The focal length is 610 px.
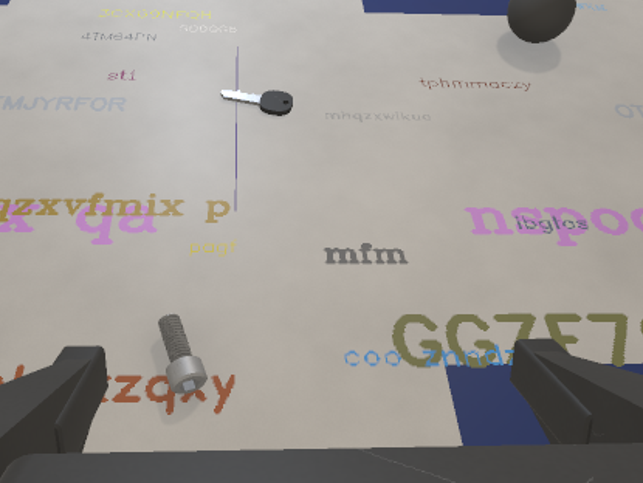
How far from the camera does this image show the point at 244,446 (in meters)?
0.238

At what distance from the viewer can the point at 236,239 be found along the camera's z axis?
0.307 metres

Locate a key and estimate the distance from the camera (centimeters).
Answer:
(264, 101), 37.5 centimeters

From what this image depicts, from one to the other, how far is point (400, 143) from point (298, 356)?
15.7 centimetres

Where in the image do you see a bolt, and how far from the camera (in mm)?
(178, 353), 248 mm

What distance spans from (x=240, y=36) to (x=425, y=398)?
0.925 feet

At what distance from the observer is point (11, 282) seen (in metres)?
0.276

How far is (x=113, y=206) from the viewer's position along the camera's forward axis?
0.313 metres

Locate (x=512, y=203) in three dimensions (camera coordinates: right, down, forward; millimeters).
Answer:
(102, -20, 343)

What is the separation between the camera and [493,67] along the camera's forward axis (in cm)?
42.6

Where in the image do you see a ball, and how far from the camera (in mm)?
(541, 8), 418 mm

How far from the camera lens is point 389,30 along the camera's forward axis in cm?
44.5

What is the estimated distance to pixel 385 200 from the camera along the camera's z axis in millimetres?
335

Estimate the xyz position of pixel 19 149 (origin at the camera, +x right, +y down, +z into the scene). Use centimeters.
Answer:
(-16.9, -5.2, 33.3)

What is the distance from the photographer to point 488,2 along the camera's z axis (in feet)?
1.582

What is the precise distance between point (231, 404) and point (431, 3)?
352 mm
